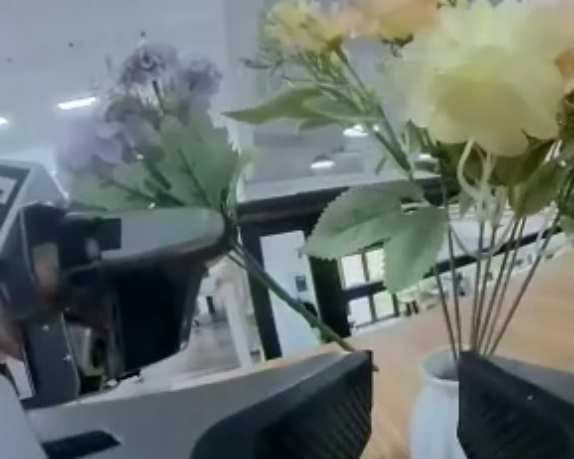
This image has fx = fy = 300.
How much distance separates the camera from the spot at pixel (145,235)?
19.2 centimeters
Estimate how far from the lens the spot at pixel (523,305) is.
39.7 centimeters
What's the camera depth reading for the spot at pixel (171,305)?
22.1 centimeters
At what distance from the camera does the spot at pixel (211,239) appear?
20.2 centimeters
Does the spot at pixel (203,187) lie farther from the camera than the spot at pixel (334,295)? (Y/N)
N
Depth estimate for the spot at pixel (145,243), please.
19.0 centimeters
